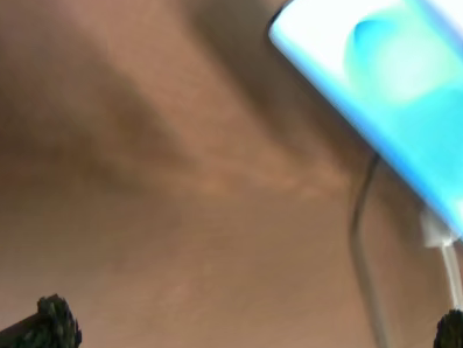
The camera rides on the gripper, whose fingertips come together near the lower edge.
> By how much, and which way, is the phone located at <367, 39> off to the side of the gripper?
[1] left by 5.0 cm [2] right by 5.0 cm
[2] right by 5.0 cm
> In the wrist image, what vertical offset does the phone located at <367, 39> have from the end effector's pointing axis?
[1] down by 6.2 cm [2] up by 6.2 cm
[2] up by 6.2 cm
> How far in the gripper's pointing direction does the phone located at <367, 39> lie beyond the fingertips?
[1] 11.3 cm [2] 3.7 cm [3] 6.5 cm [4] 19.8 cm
[1] 11.3 cm
